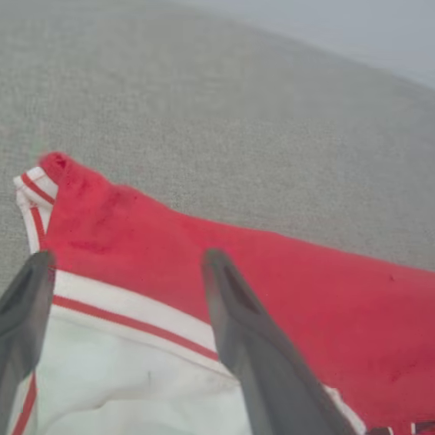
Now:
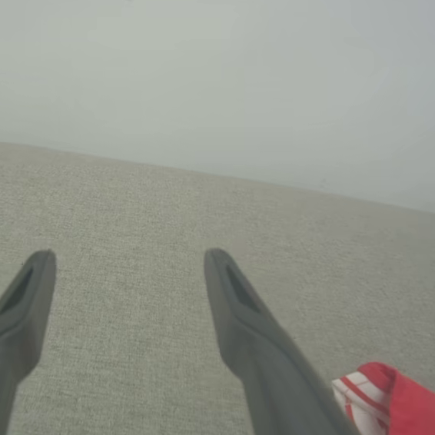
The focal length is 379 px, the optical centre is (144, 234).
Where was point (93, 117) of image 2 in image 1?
out of view
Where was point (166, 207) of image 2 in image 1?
[78, 21]
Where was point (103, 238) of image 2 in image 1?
out of view
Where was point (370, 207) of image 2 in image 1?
[304, 46]
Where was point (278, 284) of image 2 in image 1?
[204, 117]
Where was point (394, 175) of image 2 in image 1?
[330, 20]
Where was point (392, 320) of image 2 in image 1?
[312, 158]
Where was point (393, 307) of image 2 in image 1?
[315, 146]
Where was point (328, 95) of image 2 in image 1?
out of view
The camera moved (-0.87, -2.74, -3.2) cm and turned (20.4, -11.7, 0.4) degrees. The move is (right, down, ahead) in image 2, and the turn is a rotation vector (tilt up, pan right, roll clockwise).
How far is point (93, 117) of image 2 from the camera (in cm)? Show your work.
In image 1: out of view, so can't triangulate
Depth by eye ~ 61.0 cm
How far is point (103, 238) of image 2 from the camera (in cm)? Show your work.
In image 1: out of view, so can't triangulate
Depth by eye ~ 32.3 cm
